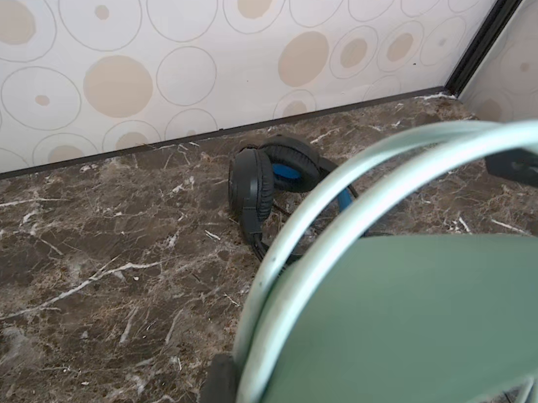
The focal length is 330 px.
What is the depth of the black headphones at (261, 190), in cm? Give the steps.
Physical size ≈ 14.4 cm
Opposite edges: (237, 220), (302, 141)
Size in pixels = √((302 − 237)² + (220 − 141)²) = 102 px
Distance = focal length × physical size ÷ size in pixels = 330 × 14.4 ÷ 102 = 46.6 cm
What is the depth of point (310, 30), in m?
0.580
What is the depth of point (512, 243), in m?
0.078
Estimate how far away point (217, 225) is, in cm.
50.1
